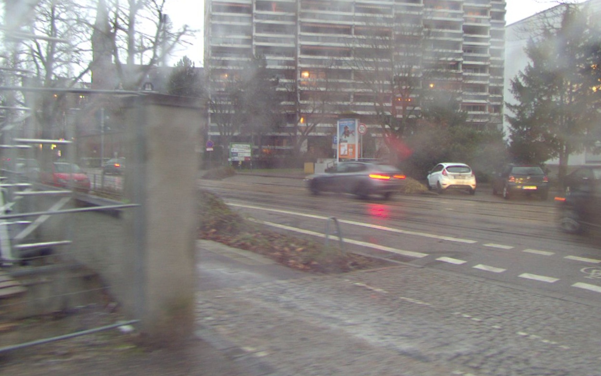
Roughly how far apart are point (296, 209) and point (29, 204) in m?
8.13

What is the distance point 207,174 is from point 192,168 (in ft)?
40.5

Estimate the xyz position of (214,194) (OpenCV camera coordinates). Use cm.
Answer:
(-222, 17, 1203)

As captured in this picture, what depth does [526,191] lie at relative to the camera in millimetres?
20521

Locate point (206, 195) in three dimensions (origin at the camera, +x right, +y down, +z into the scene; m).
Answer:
(-2.32, 0.18, 11.45)

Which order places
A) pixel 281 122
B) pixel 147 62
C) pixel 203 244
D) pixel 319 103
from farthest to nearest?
1. pixel 281 122
2. pixel 319 103
3. pixel 147 62
4. pixel 203 244

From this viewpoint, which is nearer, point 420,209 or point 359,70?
point 420,209

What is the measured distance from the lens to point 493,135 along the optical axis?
31.3 metres

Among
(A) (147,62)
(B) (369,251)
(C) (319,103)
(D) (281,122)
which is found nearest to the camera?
(B) (369,251)

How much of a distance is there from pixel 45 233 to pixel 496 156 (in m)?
26.0

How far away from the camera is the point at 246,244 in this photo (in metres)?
8.57

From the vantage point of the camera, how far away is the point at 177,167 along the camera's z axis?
49.1m

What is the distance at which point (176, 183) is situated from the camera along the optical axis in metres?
12.3

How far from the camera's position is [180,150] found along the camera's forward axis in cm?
6688

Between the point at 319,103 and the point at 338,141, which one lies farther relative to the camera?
the point at 319,103

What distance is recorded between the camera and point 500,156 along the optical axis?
2773 cm

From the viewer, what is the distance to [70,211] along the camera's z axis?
5.57 meters

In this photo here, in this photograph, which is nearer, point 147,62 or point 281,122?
point 147,62

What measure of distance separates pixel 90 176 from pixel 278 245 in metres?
4.23

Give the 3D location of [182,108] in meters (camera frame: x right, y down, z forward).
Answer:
(-16.04, -10.23, 62.21)

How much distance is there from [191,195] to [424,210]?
7117 millimetres

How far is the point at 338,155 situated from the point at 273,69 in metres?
35.4

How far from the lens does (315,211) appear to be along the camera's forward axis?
1397 cm
